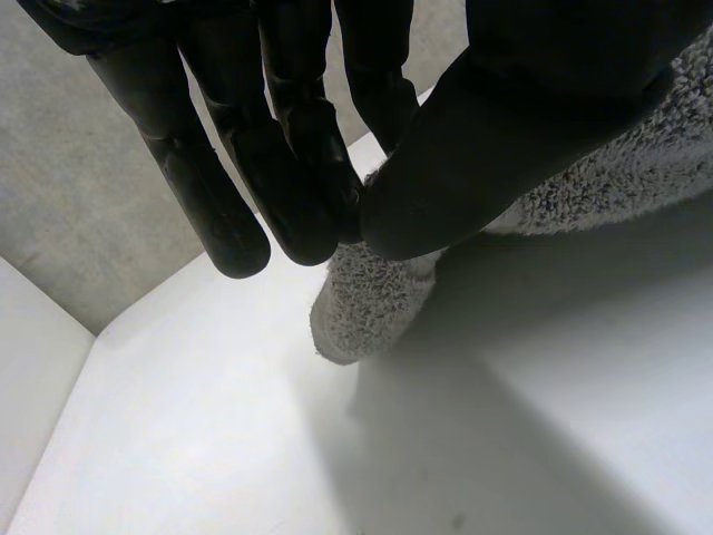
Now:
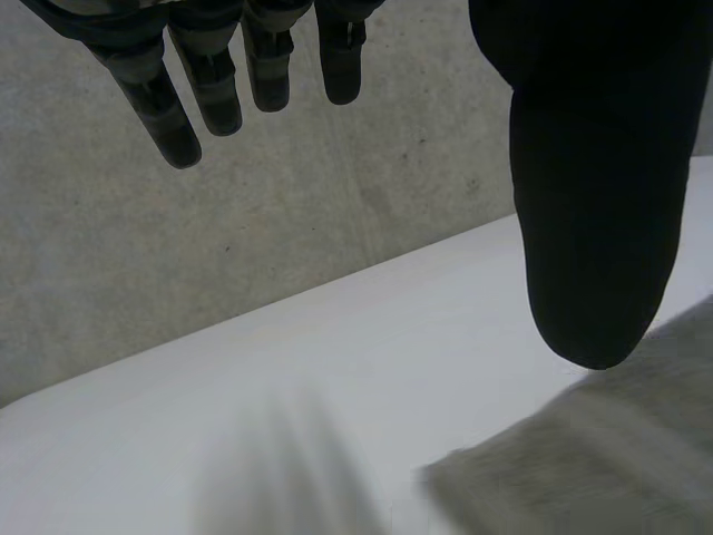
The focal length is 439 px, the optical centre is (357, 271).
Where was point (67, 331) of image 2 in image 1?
[129, 253]
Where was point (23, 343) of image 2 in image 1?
[99, 273]
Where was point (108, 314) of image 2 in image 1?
[158, 230]
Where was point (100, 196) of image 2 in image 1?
[109, 121]
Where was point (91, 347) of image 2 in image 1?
[155, 262]
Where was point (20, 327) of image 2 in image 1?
[90, 259]
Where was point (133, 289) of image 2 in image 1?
[170, 201]
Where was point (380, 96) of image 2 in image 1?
out of view
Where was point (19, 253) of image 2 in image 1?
[62, 194]
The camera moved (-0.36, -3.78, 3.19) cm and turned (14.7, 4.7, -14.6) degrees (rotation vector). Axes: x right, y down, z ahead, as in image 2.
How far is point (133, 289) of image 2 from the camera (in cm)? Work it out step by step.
Match in image 1: (170, 201)
Lens distortion: small
Corrected for the turn = (170, 201) rotated by (-14.7, -4.7, 14.6) degrees = (141, 262)
Shift in y = 262 − 289 = -27 px
Pixels from centre = 262 − 271 = -9 px
Depth = (focal length × move down − pixels from centre × move ahead) ÷ shift = (439 × (-3.78) − (-9) × 3.19) ÷ (-27) = (-1659.42 − (-28.71)) ÷ (-27) = -1630.71 ÷ (-27) = 60.4 cm
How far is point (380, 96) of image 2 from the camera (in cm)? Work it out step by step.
Match in image 1: out of view, so can't triangulate
Depth ≈ 67.4 cm
